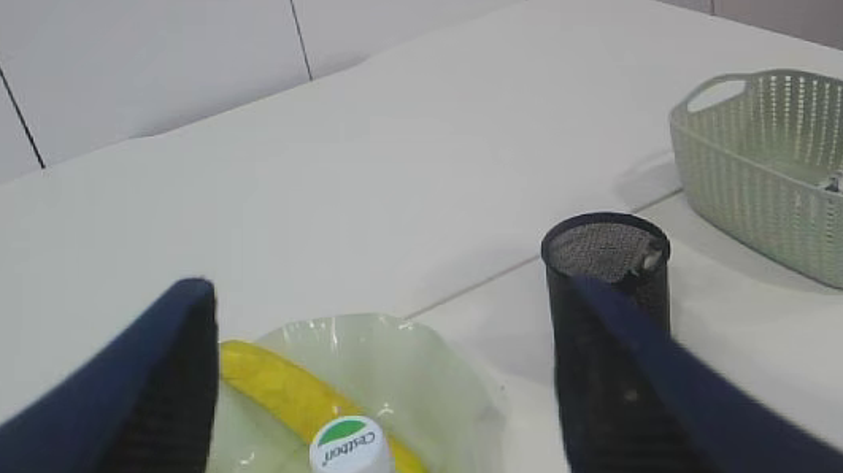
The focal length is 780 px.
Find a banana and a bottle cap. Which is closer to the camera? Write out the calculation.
Banana: at (304, 402), depth ≈ 52.8 cm
Bottle cap: at (350, 454), depth ≈ 31.4 cm
Depths: 31.4 < 52.8
Closer to the camera: bottle cap
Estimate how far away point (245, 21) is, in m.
1.09
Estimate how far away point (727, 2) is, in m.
1.46
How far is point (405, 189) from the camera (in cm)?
82.2
